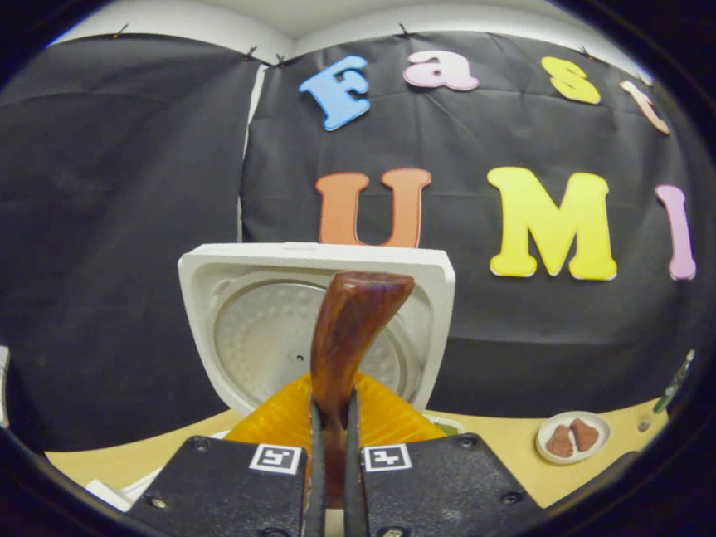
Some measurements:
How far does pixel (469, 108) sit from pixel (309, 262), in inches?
Estimated: 28.0 in.
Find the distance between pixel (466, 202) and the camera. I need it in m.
Estimated at 0.570 m.
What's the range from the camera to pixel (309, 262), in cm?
Pixel (309, 262) sits about 13.8 cm away.
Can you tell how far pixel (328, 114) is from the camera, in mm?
Roughly 673 mm.
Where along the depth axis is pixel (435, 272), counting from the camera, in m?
It's 0.130 m away.
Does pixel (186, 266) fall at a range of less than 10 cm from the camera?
no
